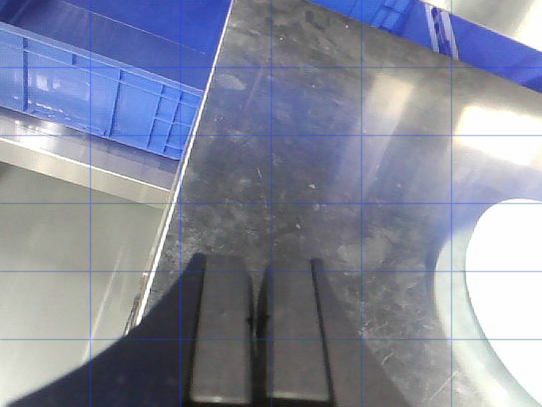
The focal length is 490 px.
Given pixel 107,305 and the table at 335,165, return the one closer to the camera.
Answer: the table at 335,165
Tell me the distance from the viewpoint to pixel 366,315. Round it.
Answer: roughly 32 centimetres
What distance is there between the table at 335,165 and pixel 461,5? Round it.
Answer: roughly 25 centimetres
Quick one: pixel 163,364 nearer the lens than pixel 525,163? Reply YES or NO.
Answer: YES
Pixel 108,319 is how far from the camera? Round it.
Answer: roughly 106 centimetres
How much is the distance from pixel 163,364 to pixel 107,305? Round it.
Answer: roughly 108 centimetres
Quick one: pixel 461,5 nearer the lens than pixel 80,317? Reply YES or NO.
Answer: YES
